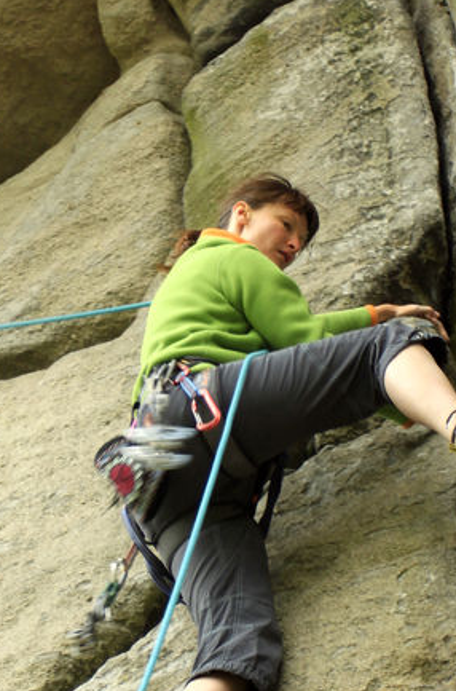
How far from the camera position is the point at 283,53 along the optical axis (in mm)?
6179

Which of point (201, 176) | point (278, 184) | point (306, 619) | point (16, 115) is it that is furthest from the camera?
point (16, 115)

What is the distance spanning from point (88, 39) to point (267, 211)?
9.23 ft

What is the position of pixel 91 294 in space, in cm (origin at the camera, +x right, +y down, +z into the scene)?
(-49, -18, 583)

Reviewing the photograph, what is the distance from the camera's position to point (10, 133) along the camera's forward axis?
7.26 meters

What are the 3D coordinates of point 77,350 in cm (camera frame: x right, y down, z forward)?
(-53, 2, 570)

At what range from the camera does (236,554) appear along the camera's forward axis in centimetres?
384

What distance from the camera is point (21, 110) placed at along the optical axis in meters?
7.23

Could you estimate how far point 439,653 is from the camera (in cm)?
347

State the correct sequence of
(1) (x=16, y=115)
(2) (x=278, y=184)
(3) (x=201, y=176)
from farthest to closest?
(1) (x=16, y=115) → (3) (x=201, y=176) → (2) (x=278, y=184)

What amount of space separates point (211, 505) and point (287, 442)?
247mm

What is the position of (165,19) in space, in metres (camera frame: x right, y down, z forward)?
(-0.27, -1.41, 7.01)

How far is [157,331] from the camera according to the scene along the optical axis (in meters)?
4.18

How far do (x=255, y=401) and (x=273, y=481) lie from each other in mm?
315

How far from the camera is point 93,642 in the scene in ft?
13.8

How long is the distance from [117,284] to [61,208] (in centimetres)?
75

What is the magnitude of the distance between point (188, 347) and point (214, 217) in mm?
1716

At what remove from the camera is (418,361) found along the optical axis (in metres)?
3.83

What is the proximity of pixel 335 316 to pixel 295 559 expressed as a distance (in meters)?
0.63

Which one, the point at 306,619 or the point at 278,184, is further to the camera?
the point at 278,184

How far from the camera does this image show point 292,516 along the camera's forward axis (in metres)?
4.28

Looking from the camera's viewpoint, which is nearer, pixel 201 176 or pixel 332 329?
pixel 332 329

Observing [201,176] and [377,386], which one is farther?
[201,176]
